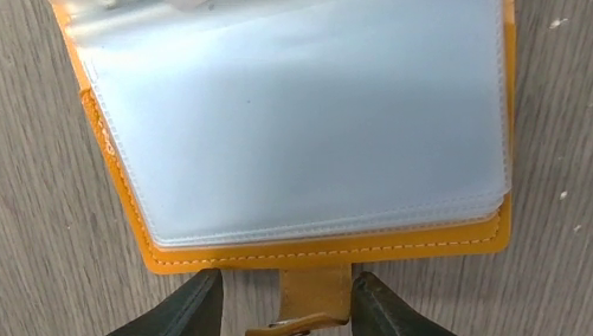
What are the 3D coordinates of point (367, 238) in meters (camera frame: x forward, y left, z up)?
(0.133, -0.019, -0.019)

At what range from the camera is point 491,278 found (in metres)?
0.148

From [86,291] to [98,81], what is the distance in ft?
0.250

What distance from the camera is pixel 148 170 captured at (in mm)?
130

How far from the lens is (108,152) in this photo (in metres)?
0.134

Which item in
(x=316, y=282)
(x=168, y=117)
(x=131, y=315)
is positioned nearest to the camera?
(x=168, y=117)

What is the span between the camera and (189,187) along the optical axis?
0.428ft

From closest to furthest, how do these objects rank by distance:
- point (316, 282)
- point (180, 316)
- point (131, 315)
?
point (180, 316)
point (316, 282)
point (131, 315)

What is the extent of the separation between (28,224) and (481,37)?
135 millimetres

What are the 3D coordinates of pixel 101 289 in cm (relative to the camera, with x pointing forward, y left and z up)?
(16.2, 6.3, -3.9)

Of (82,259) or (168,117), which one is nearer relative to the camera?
(168,117)

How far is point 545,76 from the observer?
12.3cm

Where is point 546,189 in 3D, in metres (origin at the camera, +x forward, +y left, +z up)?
(0.135, -0.066, -0.006)

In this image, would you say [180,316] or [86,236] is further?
[86,236]

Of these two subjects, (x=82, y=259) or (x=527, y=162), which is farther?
(x=82, y=259)

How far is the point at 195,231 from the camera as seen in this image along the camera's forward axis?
0.448 ft

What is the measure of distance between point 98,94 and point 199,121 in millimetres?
25

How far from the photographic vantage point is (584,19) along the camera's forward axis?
0.118 metres

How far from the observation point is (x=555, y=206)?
0.137m

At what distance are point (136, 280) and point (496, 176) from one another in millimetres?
110

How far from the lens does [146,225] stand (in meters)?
0.140

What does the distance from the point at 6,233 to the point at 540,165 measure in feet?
0.510

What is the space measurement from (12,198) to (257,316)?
0.082m
